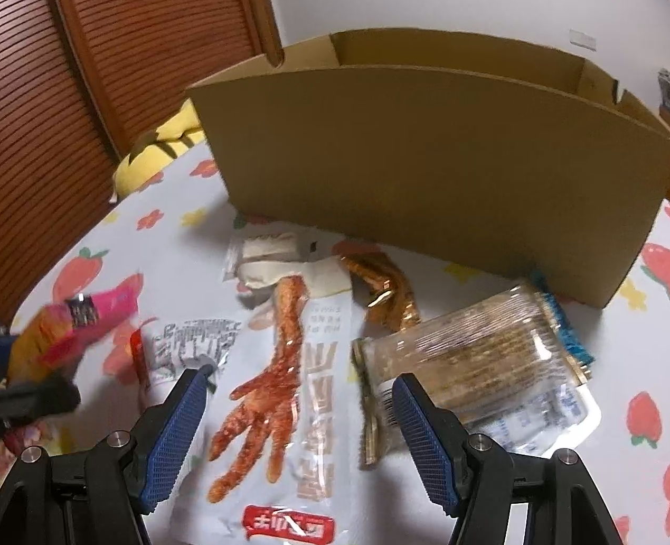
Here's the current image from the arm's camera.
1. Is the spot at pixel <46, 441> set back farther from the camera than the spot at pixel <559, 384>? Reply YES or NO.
YES
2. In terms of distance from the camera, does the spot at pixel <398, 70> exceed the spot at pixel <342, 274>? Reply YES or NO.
NO
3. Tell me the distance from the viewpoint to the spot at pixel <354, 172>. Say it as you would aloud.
Nineteen centimetres
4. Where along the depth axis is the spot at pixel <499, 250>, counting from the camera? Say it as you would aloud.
Seventeen centimetres
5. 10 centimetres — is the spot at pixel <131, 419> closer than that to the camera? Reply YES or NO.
NO
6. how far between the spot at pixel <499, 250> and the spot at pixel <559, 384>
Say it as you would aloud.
Nine centimetres
